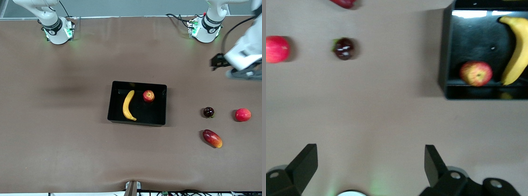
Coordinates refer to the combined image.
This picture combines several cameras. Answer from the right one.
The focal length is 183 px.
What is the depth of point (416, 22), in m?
0.51
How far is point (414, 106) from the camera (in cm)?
57.7
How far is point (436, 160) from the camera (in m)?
0.12
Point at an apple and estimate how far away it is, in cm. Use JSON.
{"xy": [475, 72], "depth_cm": 47.3}
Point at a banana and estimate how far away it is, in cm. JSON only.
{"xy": [517, 50], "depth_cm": 49.5}
